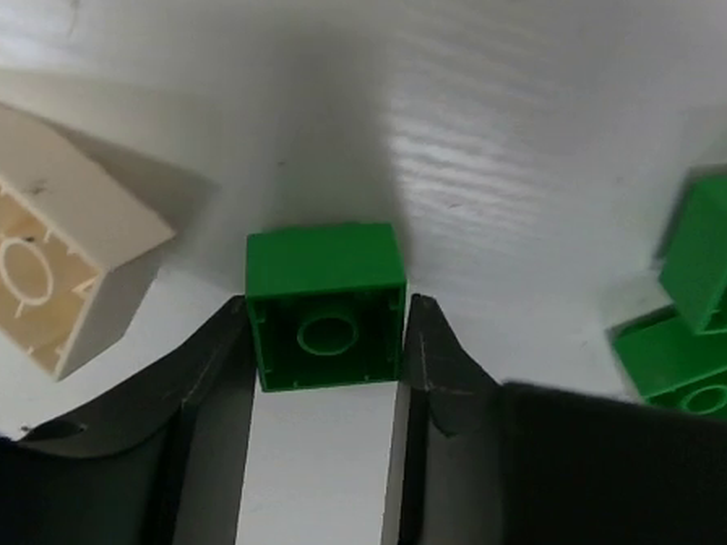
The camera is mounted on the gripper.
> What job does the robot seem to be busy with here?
It seems to be picking up or handling a toy brick with its gripper.
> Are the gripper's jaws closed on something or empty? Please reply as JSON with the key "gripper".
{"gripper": "closed on something"}
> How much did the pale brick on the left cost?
The photo can't show what that brick cost.
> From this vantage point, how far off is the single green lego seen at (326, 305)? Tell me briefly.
Estimated at 5.3in.
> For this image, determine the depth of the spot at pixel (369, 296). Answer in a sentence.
That's 5.4in.
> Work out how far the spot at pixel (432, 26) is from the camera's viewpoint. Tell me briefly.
4.6in from the camera.
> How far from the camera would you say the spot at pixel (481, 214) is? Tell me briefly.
About 5.8in.
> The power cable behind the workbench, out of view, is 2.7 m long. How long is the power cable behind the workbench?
2.7 m
